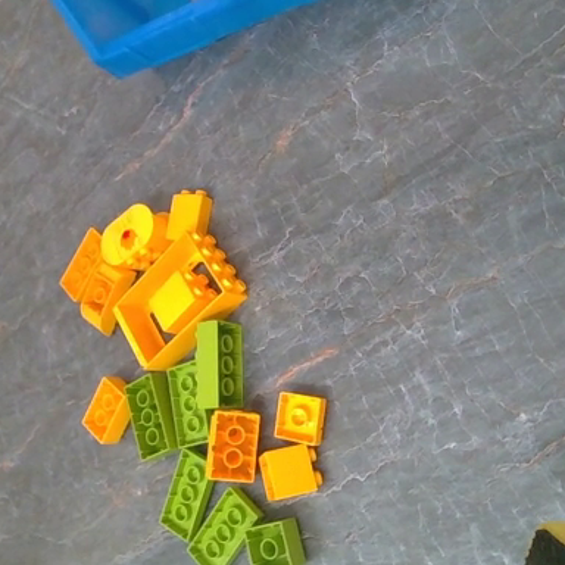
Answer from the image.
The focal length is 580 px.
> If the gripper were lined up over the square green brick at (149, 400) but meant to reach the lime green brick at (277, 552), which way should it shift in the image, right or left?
Right.
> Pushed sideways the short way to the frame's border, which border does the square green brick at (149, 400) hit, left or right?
Left.
